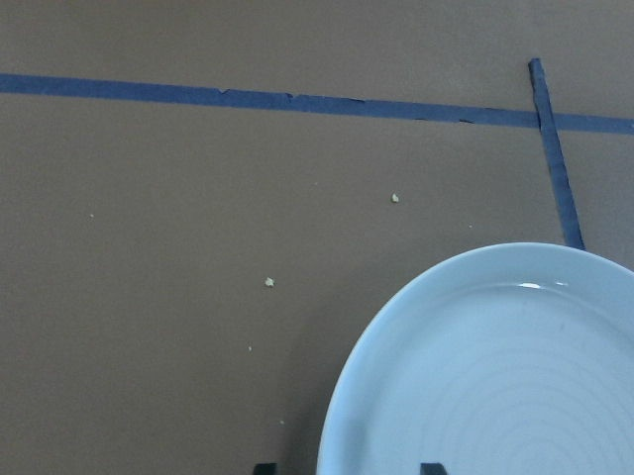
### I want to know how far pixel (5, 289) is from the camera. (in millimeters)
About 173 millimeters

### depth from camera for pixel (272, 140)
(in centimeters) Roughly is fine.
About 21 centimeters

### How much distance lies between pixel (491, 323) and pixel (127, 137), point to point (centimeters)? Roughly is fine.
About 17 centimeters

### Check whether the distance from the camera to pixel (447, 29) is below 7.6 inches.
No

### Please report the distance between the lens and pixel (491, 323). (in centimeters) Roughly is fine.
About 19 centimeters

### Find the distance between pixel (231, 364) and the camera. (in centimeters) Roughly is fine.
About 18 centimeters

